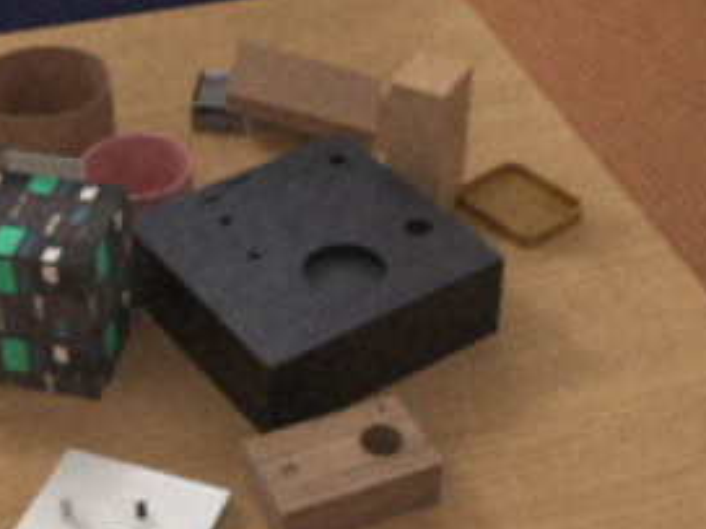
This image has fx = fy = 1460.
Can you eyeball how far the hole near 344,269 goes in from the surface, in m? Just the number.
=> 0.009
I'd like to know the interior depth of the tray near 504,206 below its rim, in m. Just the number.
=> 0.010
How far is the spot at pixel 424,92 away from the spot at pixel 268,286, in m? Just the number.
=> 0.186
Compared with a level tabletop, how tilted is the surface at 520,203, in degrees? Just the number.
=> 0
